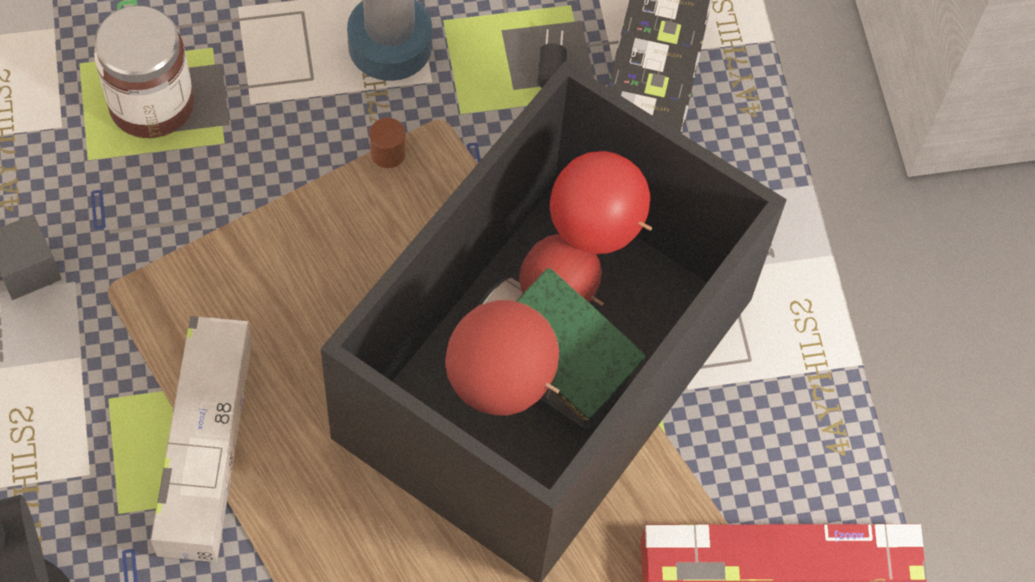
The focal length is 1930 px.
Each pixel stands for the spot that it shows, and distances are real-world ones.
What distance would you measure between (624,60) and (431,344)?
0.287 meters

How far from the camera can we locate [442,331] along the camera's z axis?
1544 millimetres

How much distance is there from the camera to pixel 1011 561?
232.3 cm

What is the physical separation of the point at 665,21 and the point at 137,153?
0.454 m

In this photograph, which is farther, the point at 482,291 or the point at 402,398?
the point at 482,291

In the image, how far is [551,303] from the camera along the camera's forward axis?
1.411m

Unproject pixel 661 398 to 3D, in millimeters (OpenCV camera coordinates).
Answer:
(108, 81, 1447)

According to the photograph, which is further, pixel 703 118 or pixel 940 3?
pixel 940 3

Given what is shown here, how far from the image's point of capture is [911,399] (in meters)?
2.411

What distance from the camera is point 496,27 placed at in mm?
1681

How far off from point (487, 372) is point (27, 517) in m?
0.326

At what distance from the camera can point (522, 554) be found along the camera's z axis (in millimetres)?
1425

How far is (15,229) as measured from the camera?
1.526 meters

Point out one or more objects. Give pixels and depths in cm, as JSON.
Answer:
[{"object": "jar", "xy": [144, 72], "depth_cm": 152.8}, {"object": "box", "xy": [202, 440], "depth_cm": 145.4}]

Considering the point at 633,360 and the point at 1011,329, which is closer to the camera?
the point at 633,360

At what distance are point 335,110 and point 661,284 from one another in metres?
0.317

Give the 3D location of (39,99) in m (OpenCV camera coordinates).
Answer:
(-0.404, -0.162, 1.628)

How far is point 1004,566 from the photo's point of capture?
7.611 ft
